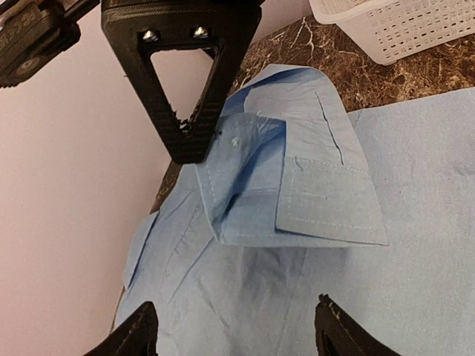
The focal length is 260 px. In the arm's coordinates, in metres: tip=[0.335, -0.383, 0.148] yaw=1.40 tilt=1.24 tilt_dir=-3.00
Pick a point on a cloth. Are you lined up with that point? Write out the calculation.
Cloth: at (226, 300)
Where the gripper would land if it went straight down: (343, 324)
Error right in the image ≈ -0.124 m
Error up in the image ≈ 0.047 m
Image right, in the arm's axes = (cos(yaw), sin(yaw)) = (cos(1.40), sin(1.40)) = (0.170, 0.985)
Image up, in the arm's axes = (-sin(yaw), cos(yaw)) = (-0.985, 0.170)
Move = error right · image right + error up · image up = -0.124 · (0.170, 0.985) + 0.047 · (-0.985, 0.170) = (-0.067, -0.114) m
New position = tip + move = (0.335, -0.383) + (-0.067, -0.114) = (0.268, -0.497) m
Distance to move = √((-0.067)² + (-0.114)²) = 0.132 m
Lined up (within 0.02 m)? 0.132 ≥ 0.02, so no
